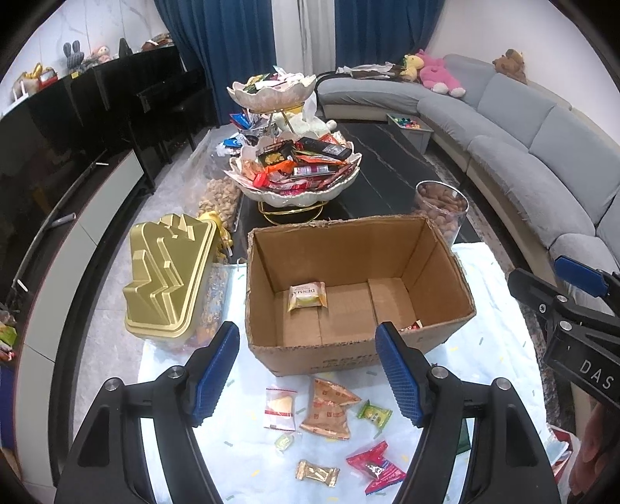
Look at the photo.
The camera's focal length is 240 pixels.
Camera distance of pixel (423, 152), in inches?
56.9 in
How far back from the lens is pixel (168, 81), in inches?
45.2 in
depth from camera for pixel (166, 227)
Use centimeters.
28.9 cm
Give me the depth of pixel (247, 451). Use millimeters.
246 mm
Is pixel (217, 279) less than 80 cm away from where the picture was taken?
Yep
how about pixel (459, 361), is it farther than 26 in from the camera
Nope
